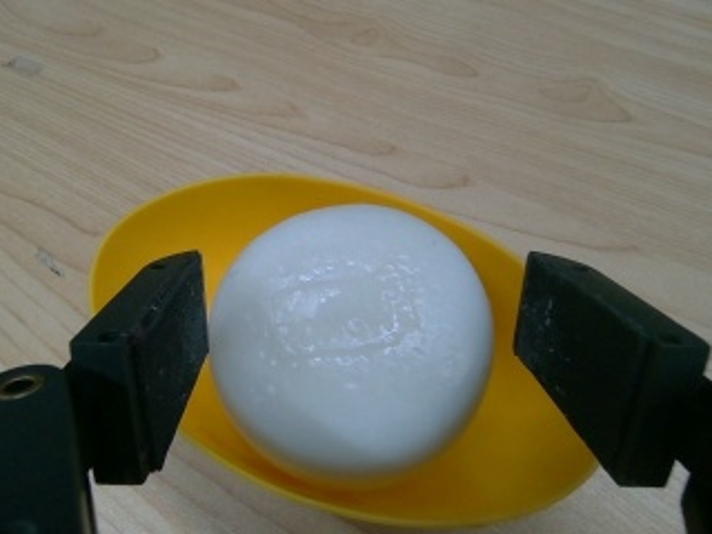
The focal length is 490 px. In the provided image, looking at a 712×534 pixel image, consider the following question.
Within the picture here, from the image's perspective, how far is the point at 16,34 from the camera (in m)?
0.249

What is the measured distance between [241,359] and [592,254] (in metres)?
0.140

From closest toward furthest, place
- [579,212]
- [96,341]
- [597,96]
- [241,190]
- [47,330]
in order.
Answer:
[96,341] → [241,190] → [47,330] → [579,212] → [597,96]

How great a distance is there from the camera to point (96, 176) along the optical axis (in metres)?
0.204

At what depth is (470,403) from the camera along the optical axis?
3.96 inches

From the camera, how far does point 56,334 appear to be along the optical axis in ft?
0.560

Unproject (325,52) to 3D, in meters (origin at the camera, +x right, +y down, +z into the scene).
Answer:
(-0.015, -0.105, 0.236)

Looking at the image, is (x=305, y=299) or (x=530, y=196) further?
(x=530, y=196)

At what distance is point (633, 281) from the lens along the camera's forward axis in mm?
179

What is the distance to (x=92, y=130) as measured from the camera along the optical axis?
8.53 inches

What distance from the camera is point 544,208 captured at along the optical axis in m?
0.193

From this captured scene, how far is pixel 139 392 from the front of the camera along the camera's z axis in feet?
0.214

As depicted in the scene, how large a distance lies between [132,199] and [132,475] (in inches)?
6.18

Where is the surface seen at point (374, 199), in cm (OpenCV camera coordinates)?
(0.5, -1.9, 13.5)

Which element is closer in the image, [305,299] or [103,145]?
[305,299]

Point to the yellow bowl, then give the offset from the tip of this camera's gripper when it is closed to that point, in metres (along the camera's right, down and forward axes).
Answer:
[475, 477], offset (0.026, 0.040, -0.003)

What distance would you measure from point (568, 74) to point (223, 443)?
21.7cm
